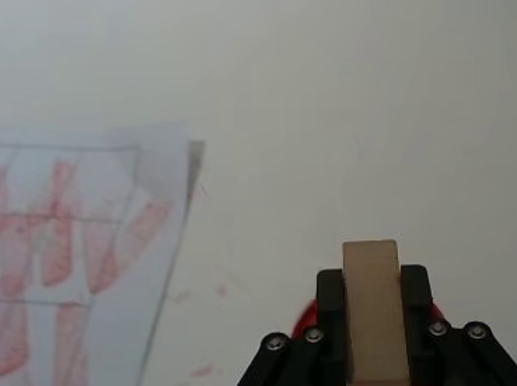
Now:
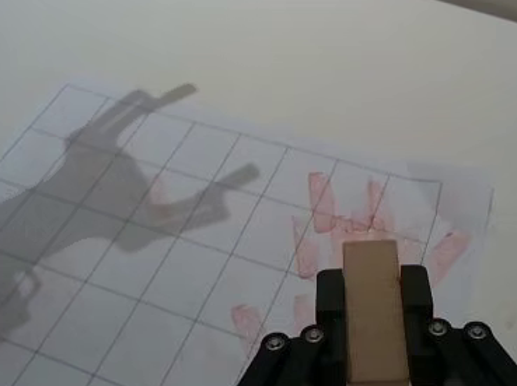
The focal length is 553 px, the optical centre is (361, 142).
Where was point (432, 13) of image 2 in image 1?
out of view
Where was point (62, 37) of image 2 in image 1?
out of view
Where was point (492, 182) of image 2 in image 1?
[202, 135]
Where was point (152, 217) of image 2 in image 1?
out of view
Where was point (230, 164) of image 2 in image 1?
out of view
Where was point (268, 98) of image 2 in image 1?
out of view
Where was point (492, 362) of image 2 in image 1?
on the gripper
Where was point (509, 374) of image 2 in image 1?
on the gripper
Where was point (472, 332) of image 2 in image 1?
on the gripper
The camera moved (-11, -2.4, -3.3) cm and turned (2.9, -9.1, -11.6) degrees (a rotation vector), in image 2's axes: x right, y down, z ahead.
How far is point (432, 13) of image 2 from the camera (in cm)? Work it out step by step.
Match in image 1: out of view, so can't triangulate
Depth by eye ≈ 41.3 cm
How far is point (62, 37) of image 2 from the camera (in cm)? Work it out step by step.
Match in image 1: out of view, so can't triangulate
Depth by eye ≈ 38.9 cm
